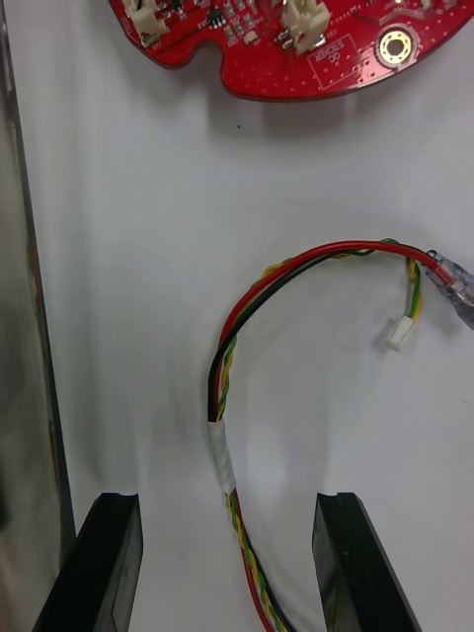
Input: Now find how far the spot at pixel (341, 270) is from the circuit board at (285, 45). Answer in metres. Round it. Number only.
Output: 0.05
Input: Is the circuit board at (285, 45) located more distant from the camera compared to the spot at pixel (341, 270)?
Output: no
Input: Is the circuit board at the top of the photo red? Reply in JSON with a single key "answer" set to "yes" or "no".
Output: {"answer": "yes"}
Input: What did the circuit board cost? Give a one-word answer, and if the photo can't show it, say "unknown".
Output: Unknown
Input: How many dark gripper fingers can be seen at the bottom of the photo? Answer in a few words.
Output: Two gripper fingers
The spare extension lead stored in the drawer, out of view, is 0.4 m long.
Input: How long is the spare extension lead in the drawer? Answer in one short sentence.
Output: The spare extension lead is 0.4 m long.
